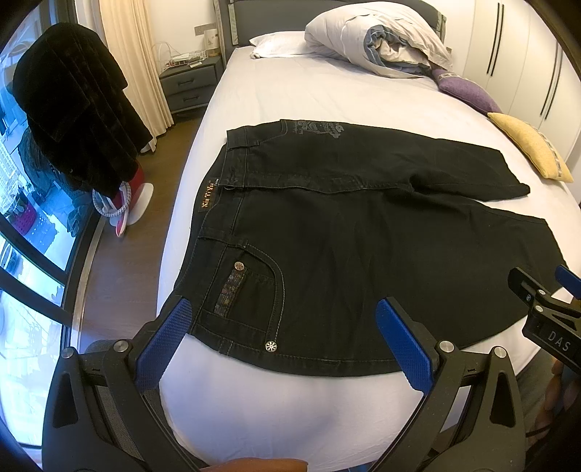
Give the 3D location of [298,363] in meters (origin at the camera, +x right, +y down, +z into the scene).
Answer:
(0.012, 0.107, 0.165)

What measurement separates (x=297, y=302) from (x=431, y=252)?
17.1cm

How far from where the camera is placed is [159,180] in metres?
1.375

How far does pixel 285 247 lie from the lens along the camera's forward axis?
22.6 centimetres

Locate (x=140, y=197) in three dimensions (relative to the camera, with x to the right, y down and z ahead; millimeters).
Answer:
(-982, -262, 1266)

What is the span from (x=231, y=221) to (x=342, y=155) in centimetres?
20.3

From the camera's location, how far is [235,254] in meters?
0.219

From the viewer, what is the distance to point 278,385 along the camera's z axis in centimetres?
16.1

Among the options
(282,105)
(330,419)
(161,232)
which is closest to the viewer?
(330,419)

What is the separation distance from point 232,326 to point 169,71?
220.7 cm

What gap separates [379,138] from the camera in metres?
0.365

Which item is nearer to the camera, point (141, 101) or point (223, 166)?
point (223, 166)

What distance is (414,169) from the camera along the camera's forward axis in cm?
28.8

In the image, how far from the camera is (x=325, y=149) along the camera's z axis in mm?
334

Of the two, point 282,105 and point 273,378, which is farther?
point 282,105

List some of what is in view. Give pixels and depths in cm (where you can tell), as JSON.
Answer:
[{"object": "nightstand", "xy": [189, 84], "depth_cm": 142.0}, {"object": "dark garment", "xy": [73, 120]}]

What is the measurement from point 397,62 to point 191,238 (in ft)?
4.040

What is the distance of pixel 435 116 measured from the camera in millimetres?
551
